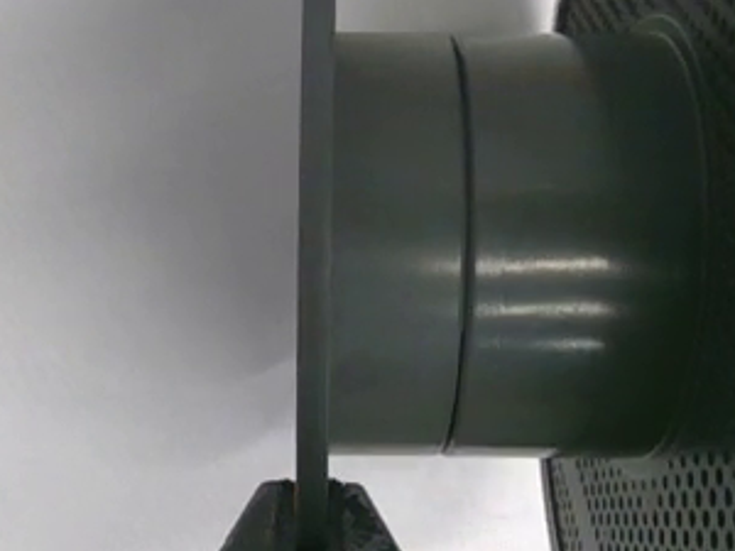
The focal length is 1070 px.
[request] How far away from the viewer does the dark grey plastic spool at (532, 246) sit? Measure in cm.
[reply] 16.9 cm.
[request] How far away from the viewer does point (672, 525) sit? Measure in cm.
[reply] 17.2 cm.
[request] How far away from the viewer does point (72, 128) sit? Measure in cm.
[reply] 31.2 cm.
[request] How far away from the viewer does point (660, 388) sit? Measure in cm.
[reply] 17.4 cm.
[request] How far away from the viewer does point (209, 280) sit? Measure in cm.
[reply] 32.0 cm.
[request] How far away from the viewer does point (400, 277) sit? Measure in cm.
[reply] 16.8 cm.
